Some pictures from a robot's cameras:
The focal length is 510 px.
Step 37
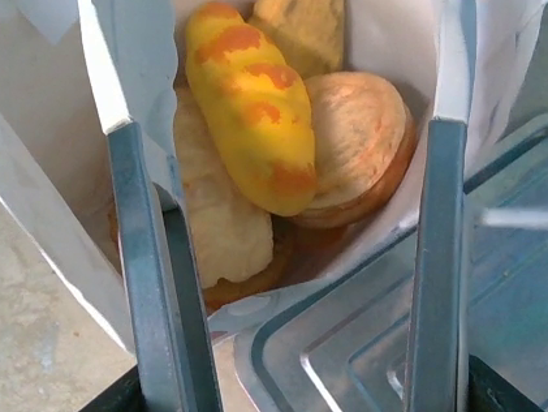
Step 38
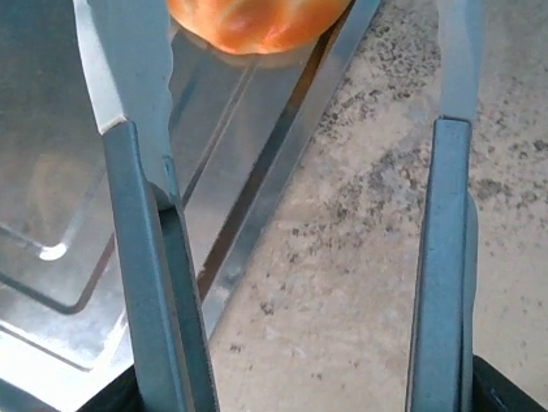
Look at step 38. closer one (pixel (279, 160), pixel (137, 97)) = pixel (137, 97)
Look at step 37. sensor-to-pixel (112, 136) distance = 0.10 m
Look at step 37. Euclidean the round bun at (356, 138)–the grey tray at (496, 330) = 0.21 m
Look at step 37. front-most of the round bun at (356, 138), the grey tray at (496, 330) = the round bun
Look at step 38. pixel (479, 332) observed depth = 0.25 m
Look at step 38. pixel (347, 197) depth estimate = 0.26 m
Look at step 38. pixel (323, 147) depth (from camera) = 0.26 m
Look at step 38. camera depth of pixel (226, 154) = 0.26 m
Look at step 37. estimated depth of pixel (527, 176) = 0.41 m
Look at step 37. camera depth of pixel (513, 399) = 0.07 m
